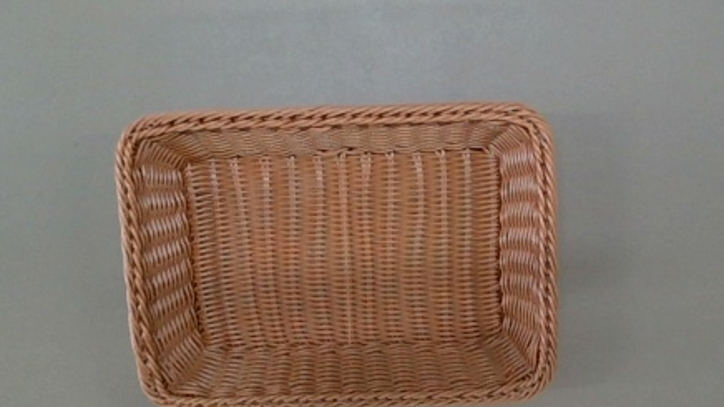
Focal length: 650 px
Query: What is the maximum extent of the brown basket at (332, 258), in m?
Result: Roughly 0.338m.
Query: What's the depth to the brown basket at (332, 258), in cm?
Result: Roughly 56.2cm.
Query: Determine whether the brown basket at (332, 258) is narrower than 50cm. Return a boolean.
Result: True
